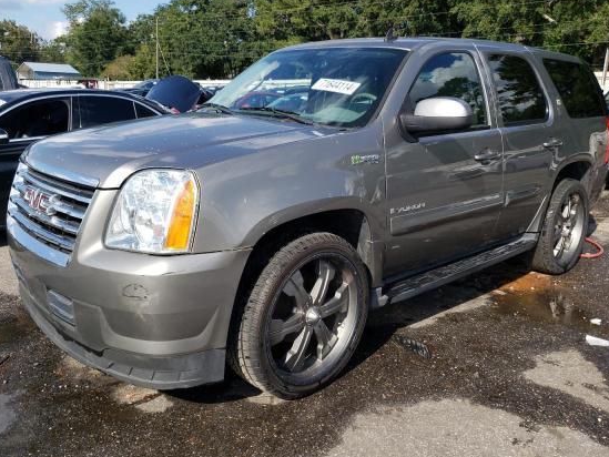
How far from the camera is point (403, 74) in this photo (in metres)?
3.38

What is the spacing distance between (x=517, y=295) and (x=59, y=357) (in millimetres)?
3404

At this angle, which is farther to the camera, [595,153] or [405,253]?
[595,153]

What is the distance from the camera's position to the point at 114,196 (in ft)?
8.22

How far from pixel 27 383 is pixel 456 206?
2.71 m

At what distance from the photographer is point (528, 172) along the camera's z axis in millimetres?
4249

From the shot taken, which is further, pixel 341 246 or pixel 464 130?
pixel 464 130

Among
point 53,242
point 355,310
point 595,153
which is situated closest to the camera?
point 53,242

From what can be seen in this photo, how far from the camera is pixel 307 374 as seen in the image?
3.05 metres

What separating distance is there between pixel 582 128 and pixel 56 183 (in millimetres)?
4195

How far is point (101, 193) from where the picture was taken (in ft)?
8.27

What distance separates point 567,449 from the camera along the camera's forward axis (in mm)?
2649

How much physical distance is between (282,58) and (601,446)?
3.15m

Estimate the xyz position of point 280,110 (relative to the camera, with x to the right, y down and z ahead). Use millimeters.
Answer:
(-149, -723, 3504)

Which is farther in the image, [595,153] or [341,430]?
[595,153]

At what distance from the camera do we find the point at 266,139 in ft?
9.48

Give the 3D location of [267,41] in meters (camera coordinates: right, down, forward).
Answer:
(-4.63, -23.70, 72.46)

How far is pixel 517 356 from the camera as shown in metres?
3.58

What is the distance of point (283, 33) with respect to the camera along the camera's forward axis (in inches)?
2738

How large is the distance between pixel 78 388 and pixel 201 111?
1895mm

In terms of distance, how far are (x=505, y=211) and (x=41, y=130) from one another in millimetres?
4573

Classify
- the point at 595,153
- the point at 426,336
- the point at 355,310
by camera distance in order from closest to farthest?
the point at 355,310, the point at 426,336, the point at 595,153

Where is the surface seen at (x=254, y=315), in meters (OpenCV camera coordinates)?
(-0.23, 0.40, 2.67)
